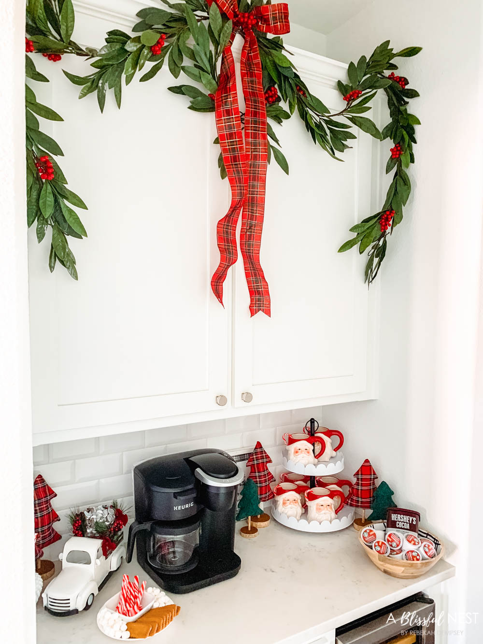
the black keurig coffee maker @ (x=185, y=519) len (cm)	33
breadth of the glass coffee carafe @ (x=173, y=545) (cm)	14
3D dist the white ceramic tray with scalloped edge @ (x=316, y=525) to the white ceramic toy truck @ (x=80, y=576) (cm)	64
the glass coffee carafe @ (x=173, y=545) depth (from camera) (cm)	163
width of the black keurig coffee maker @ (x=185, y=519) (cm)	24
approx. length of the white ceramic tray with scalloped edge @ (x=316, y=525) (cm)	21
